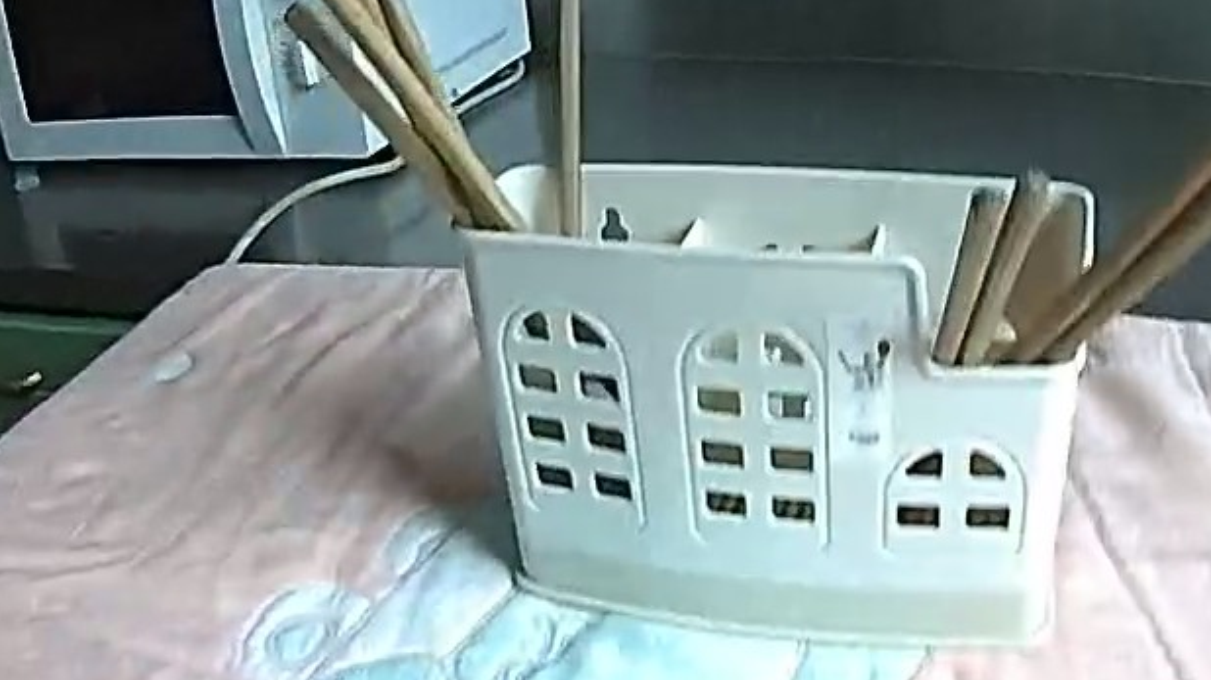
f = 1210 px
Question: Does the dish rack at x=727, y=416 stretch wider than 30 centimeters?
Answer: no

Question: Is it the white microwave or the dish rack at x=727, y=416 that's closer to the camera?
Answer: the dish rack

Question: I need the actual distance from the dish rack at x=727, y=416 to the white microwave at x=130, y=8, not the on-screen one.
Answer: 77.7 centimeters

